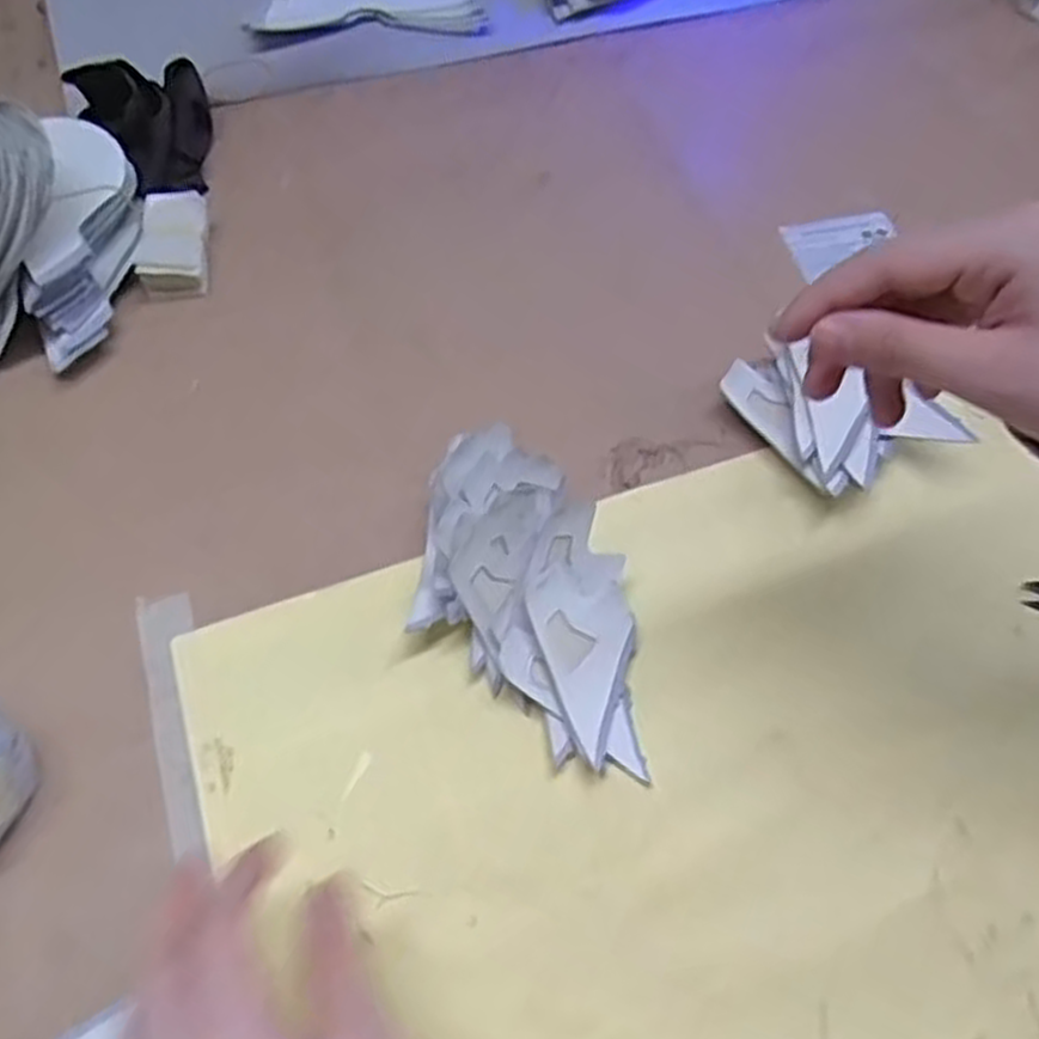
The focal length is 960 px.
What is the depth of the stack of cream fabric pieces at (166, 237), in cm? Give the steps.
Opposite edges: (171, 192), (171, 295)
True span ≈ 5.9 cm
Apparent span = 295 − 192 = 103 px
Distance from the camera = focal length × true span / apparent span = 960 × 5.9 / 103 = 55.0 cm
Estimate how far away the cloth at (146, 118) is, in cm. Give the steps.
Opposite edges: (78, 118), (212, 118)
True span ≈ 8.1 cm
Apparent span = 212 − 78 = 134 px
Distance from the camera = focal length × true span / apparent span = 960 × 8.1 / 134 = 58.0 cm
